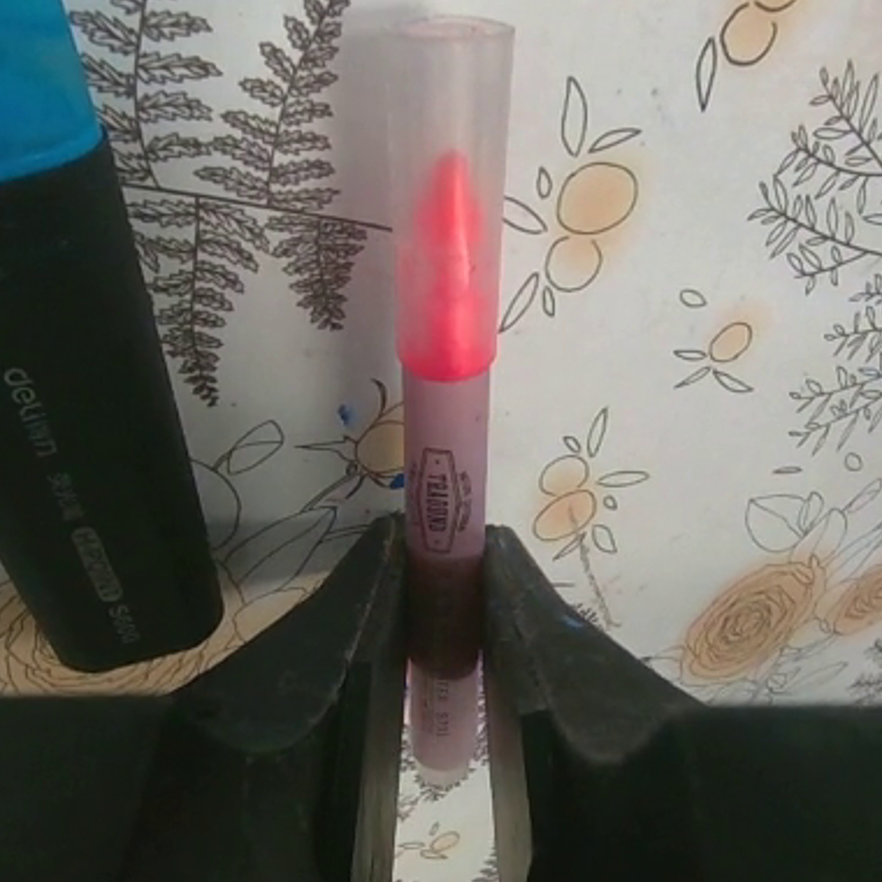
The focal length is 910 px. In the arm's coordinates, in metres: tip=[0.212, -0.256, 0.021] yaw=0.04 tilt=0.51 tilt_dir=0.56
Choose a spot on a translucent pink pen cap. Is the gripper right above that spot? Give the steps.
Translucent pink pen cap: at (446, 61)
Where the gripper would land: (429, 526)
Error right in the picture ~ -0.004 m
Error up in the picture ~ 0.078 m
Picture right, in the arm's axes = (cos(yaw), sin(yaw)) = (cos(0.04), sin(0.04)) = (0.999, 0.040)
Picture up, in the arm's axes = (-sin(yaw), cos(yaw)) = (-0.040, 0.999)
Move = error right * picture right + error up * picture up = -0.004 * (0.999, 0.040) + 0.078 * (-0.040, 0.999) = (-0.007, 0.078) m
New position = tip + move = (0.212, -0.256) + (-0.007, 0.078) = (0.205, -0.178) m
Distance to move = sqrt((-0.007)**2 + 0.078**2) = 0.078 m
Lined up (within 0.02 m)? 0.078 >= 0.02, so no
